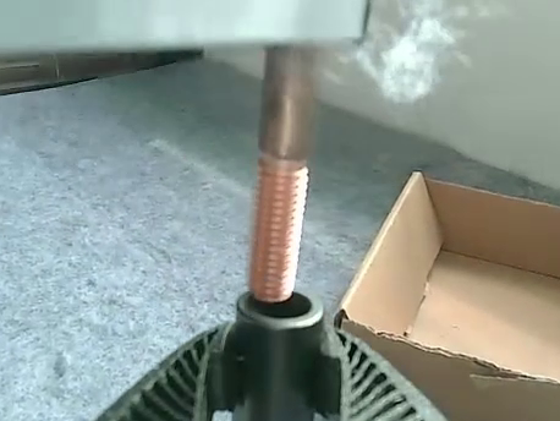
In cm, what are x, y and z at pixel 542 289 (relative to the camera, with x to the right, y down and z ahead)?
(16.1, 4.8, 33.0)

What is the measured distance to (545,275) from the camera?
34.2 cm

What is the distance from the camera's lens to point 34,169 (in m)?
0.466

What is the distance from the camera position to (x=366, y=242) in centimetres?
37.8

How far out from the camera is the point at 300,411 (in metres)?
0.112

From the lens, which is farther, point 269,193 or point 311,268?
point 311,268

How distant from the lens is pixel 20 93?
63.2cm

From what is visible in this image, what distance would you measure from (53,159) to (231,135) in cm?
16.0

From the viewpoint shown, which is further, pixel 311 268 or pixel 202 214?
pixel 202 214

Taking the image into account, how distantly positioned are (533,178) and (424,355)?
315 millimetres

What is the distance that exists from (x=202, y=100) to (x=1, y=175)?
237 millimetres

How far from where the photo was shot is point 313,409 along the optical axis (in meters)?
0.115

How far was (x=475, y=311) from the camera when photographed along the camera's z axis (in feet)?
1.022

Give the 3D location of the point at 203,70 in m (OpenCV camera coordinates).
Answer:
(-0.098, -0.181, 0.728)

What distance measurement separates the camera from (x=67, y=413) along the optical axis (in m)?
0.251

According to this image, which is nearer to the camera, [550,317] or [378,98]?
[550,317]

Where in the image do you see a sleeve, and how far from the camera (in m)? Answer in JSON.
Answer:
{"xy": [272, 409], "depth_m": 0.110}

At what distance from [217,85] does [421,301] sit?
1.459 feet
